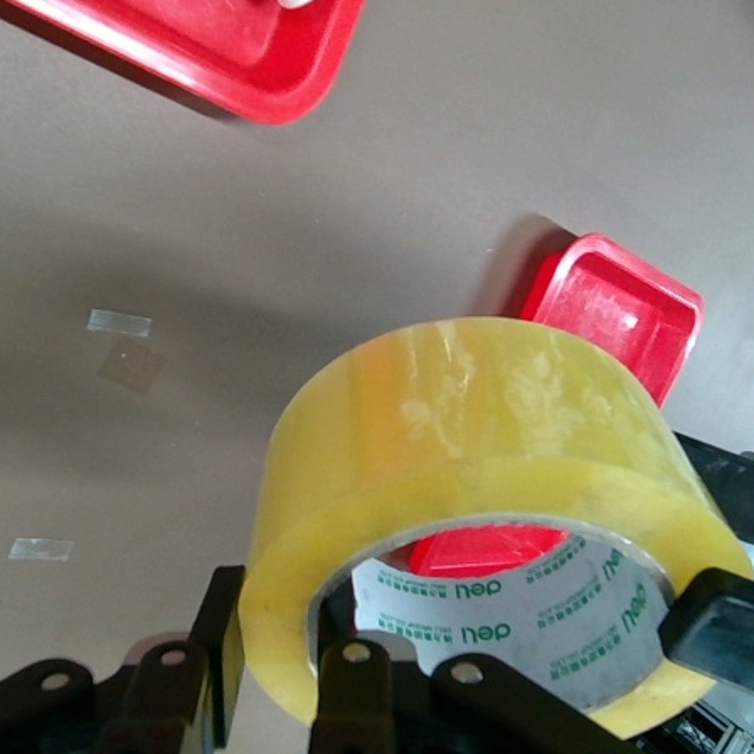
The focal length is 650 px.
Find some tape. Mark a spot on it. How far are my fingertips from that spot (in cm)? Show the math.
Where the fingertips would meet: pixel (282, 603), depth ~ 16.4 cm
Tape: pixel (461, 421), depth ~ 11.9 cm
Forward = object depth - fingertip depth = 11.9 - 16.4 = -4.5 cm
Right of the fingertips ~ 3.5 cm
Down from the fingertips ~ -5.1 cm
Distance = sqrt(forward**2 + right**2 + down**2) = sqrt((-4.5)**2 + 3.5**2 + (-5.1)**2) = 7.6 cm
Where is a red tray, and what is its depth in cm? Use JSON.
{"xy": [170, 9], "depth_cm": 28.8}
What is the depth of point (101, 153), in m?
0.296
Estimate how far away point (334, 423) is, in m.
0.134
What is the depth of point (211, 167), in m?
0.328
